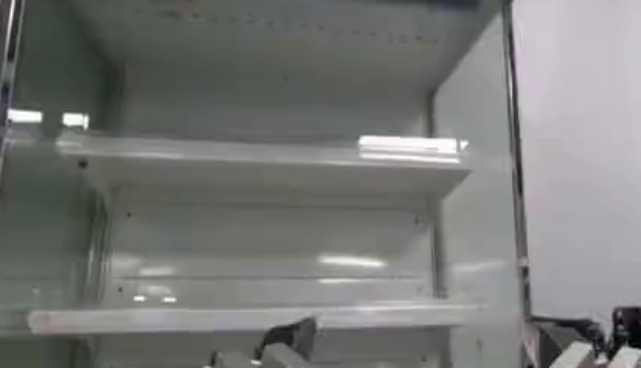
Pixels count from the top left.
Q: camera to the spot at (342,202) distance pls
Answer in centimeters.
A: 146 cm
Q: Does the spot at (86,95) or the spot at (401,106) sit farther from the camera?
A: the spot at (401,106)
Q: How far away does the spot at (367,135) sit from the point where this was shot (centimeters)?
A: 154 cm
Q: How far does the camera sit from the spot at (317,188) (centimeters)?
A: 136 cm
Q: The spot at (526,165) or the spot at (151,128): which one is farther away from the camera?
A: the spot at (526,165)
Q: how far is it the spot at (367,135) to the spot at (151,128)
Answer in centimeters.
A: 60 cm
